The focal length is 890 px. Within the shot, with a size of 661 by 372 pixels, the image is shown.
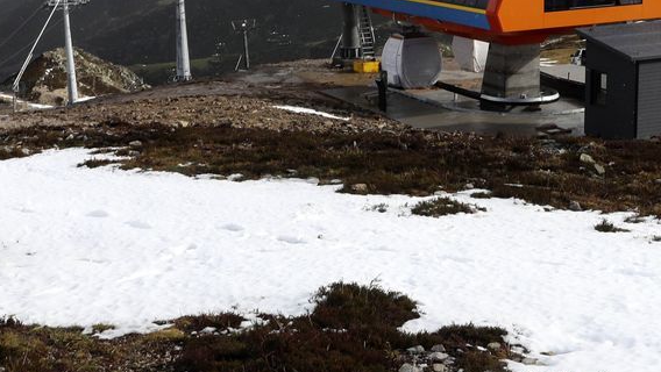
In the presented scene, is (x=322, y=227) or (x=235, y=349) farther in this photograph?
(x=322, y=227)

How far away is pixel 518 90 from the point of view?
1638 inches

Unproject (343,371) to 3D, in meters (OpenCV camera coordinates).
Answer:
(0.19, 2.69, 13.06)

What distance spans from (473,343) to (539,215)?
8.73 metres

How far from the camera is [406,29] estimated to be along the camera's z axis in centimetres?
4861

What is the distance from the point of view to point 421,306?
16061 mm

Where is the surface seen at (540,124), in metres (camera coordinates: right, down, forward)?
(8.97, -2.64, 38.49)

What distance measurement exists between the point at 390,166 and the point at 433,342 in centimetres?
1372

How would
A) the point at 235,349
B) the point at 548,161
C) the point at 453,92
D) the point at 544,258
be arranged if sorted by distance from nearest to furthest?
the point at 235,349
the point at 544,258
the point at 548,161
the point at 453,92

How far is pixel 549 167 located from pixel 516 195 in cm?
392

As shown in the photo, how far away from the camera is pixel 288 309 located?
52.8 ft

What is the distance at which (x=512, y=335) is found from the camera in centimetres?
1467

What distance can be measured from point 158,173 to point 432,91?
23946 millimetres

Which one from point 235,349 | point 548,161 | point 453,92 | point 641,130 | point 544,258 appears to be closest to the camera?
point 235,349

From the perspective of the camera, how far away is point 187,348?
14146 millimetres

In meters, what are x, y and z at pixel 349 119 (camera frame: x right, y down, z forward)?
(0.84, -3.01, 39.79)

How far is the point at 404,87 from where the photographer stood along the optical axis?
48087 mm

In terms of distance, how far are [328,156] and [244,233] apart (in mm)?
8110

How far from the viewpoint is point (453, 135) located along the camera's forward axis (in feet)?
114

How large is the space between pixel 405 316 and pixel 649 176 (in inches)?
540

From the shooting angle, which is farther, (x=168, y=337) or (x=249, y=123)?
(x=249, y=123)

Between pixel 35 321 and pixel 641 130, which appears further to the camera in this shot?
pixel 641 130

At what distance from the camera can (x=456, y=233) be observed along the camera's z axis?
68.4 feet
